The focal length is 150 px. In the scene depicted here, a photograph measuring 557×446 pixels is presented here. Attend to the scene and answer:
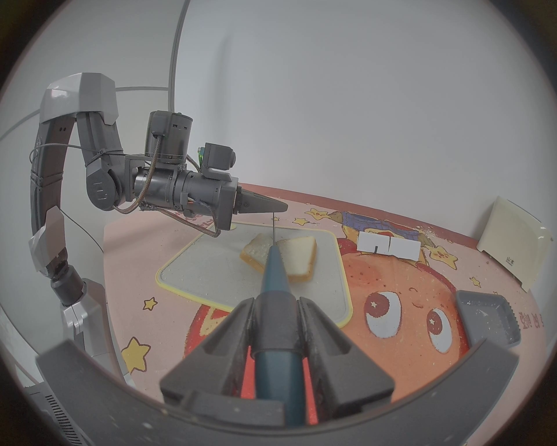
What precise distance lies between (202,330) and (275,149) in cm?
59.9

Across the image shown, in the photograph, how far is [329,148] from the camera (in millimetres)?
451

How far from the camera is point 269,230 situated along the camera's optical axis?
0.300 meters

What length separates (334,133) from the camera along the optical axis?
16.65 inches

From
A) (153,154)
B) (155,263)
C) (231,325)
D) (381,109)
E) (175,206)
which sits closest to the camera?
(231,325)

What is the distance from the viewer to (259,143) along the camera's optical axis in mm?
592

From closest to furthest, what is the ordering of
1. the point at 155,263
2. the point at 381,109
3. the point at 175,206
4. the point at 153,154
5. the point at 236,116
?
1. the point at 153,154
2. the point at 175,206
3. the point at 155,263
4. the point at 381,109
5. the point at 236,116

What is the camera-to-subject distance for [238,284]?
17.6 centimetres

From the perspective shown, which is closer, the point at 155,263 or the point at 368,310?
the point at 368,310

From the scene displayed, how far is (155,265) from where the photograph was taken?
0.195 metres

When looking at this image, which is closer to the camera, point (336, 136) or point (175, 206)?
point (175, 206)

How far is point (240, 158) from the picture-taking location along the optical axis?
676mm

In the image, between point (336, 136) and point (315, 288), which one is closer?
point (315, 288)

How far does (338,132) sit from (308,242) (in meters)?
0.397

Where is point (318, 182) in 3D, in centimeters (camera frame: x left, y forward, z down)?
(-14.4, 51.8, -14.6)

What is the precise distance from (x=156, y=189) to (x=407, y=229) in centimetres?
51.2

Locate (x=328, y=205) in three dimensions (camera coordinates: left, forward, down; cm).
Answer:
(-15.6, 45.2, -5.6)

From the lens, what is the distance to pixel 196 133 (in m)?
0.804

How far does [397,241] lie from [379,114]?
37.5cm

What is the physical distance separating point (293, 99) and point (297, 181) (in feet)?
1.011

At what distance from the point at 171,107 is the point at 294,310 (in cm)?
67.3

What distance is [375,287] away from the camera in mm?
170

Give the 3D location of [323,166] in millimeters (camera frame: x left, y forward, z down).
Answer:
(-156, 486, -195)
